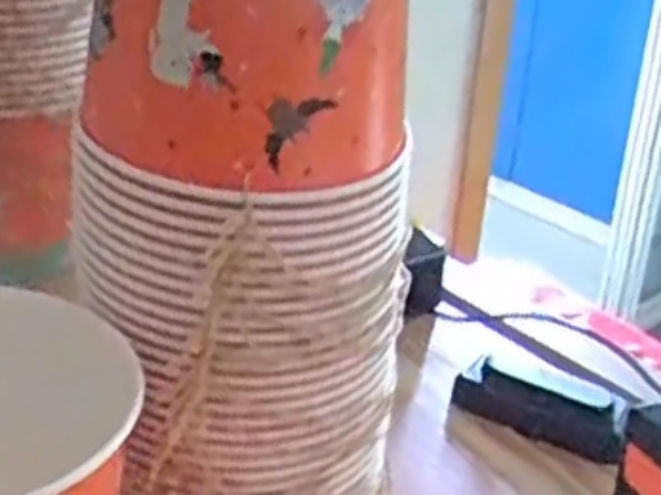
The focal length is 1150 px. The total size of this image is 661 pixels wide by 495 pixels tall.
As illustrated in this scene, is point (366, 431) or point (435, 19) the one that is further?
point (435, 19)

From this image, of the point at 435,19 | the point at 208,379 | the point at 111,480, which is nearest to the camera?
the point at 111,480

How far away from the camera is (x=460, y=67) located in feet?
5.257

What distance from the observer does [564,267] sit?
2760mm

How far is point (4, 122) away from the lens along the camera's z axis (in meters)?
0.738

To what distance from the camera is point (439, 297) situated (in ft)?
2.627

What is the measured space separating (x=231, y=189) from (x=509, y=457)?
0.947 feet

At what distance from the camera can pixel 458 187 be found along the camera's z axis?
5.709 ft

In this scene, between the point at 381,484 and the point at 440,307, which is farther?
the point at 440,307

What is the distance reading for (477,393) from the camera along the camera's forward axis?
0.717m

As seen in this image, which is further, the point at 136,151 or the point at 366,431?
the point at 366,431

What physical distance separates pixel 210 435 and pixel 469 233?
1.262 metres

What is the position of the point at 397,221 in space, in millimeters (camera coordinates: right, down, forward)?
(33, -13, 568)

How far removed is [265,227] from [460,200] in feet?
4.191

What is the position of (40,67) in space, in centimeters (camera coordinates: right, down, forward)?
(-18.4, -11.5, 73.1)

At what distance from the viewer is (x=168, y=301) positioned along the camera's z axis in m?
0.517

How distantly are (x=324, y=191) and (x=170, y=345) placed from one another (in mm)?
99

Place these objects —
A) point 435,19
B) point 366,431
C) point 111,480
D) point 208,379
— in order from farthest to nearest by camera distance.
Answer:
point 435,19
point 366,431
point 208,379
point 111,480

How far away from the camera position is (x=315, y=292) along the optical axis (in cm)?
51.6

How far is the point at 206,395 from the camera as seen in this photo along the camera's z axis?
0.524 metres

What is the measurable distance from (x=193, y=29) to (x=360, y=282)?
0.474 feet

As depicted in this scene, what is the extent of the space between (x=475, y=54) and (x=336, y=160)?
1.134 metres

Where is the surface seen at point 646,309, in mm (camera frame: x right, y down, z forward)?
(726, 142, 2631)
